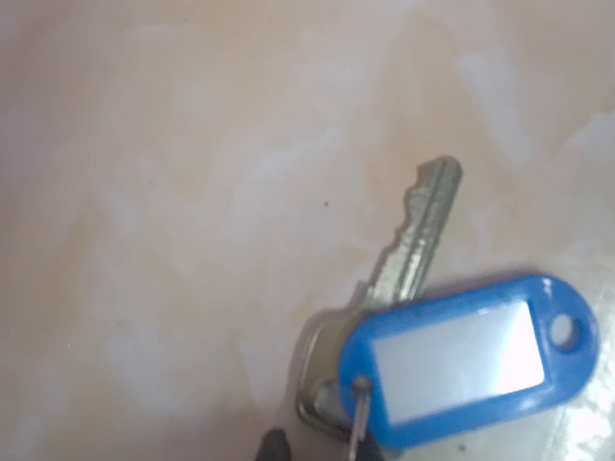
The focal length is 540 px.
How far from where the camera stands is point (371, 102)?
10.5cm

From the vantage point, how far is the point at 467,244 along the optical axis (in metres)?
0.105

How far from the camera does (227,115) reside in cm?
10.5

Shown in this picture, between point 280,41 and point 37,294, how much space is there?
66mm

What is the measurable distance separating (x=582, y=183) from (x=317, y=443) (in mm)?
69

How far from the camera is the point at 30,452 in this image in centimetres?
10.6

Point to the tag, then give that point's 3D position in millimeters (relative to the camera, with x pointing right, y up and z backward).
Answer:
(472, 354), at (30, -20, -100)

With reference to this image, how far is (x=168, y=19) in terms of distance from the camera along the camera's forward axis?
106 millimetres

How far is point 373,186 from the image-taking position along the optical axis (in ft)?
0.345

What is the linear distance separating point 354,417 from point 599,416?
4.6 cm

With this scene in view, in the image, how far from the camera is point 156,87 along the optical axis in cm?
10.6

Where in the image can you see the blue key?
[418, 230]

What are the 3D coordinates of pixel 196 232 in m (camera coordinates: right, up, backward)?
(-0.021, 0.000, -0.106)

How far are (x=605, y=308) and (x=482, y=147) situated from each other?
3.7 centimetres

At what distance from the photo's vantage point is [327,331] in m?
0.105

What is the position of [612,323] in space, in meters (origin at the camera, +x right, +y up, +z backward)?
(0.058, -0.016, -0.105)
